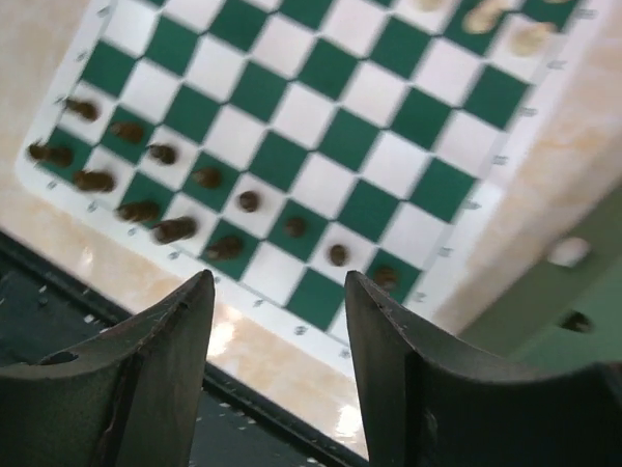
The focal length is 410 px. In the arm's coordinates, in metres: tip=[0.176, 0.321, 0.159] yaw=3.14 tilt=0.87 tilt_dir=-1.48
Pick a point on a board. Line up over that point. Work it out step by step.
Board: pixel (384, 125)
Going straight down, the gripper lands at: (304, 251)
Error right in the picture: about 0.056 m
Error up in the picture: about 0.090 m
Picture right, in the arm's axes = (cos(yaw), sin(yaw)) = (cos(3.14), sin(3.14)) = (-1.000, 0.002)
Picture up, in the arm's axes = (-sin(yaw), cos(yaw)) = (-0.002, -1.000)
Move = error right * picture right + error up * picture up = 0.056 * (-1.000, 0.002) + 0.090 * (-0.002, -1.000) = (-0.056, -0.090) m
Target = tip + move = (0.176, 0.321) + (-0.056, -0.090) = (0.120, 0.231) m
Length of the move = sqrt((-0.056)^2 + (-0.090)^2) = 0.106 m
Lined up to begin with (within 0.02 m)? 0.106 >= 0.02, so no
